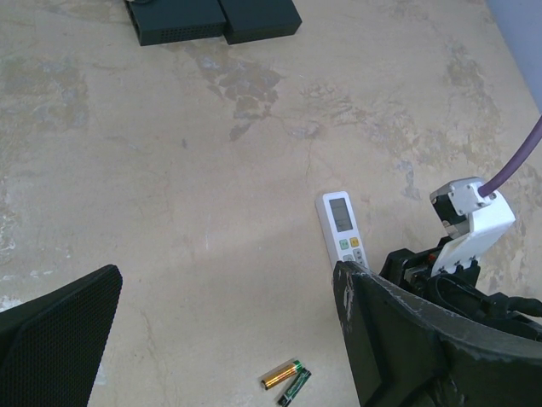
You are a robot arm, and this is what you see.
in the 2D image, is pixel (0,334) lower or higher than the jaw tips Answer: lower
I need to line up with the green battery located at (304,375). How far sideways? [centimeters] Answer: 6.1 cm to the right
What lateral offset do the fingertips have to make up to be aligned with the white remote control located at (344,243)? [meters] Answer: 0.114 m to the right
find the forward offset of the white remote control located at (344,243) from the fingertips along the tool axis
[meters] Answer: 0.164 m
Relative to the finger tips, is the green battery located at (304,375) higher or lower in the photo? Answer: lower
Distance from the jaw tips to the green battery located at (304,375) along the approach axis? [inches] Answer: 1.5 in
